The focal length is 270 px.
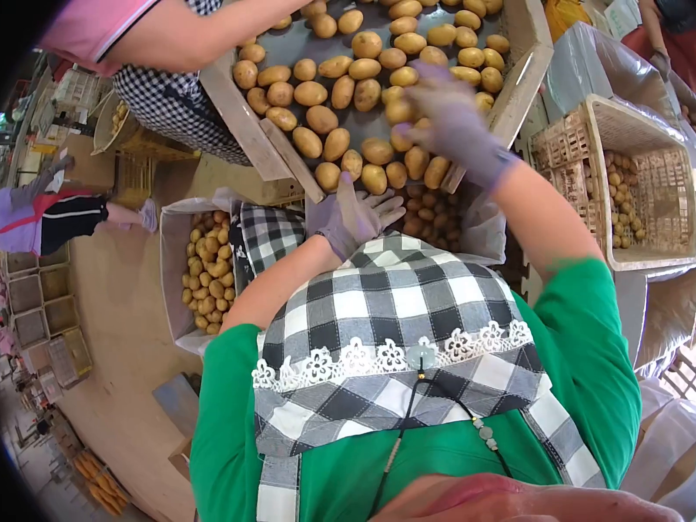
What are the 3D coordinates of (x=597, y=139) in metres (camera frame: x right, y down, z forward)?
(0.444, -0.236, 0.285)

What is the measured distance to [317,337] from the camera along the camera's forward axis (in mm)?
205

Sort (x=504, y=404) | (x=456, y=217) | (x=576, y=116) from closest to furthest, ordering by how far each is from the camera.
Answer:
(x=504, y=404) < (x=576, y=116) < (x=456, y=217)

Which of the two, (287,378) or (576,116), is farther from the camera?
(576,116)

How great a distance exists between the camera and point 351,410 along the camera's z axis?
0.497 ft

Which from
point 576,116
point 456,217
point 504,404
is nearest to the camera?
point 504,404

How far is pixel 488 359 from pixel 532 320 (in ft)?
0.247

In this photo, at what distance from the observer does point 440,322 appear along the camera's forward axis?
0.208 m

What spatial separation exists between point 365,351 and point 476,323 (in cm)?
9.5

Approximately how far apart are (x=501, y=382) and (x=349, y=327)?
12.5cm

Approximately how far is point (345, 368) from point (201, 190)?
60.72 inches

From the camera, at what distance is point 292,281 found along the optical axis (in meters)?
0.325

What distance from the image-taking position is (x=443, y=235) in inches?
32.18

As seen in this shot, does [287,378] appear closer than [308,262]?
Yes

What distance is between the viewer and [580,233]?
0.760 ft

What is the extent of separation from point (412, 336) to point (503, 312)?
0.274ft

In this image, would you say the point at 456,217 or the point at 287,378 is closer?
the point at 287,378

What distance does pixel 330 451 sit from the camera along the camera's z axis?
0.438 ft

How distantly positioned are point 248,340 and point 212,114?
15.85 inches

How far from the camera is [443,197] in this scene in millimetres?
825

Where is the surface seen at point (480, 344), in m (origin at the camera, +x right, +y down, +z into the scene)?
(0.101, 0.064, 0.180)

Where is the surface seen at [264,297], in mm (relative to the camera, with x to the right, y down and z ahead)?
(-99, 42, 303)

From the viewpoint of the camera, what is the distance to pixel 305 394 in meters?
0.168
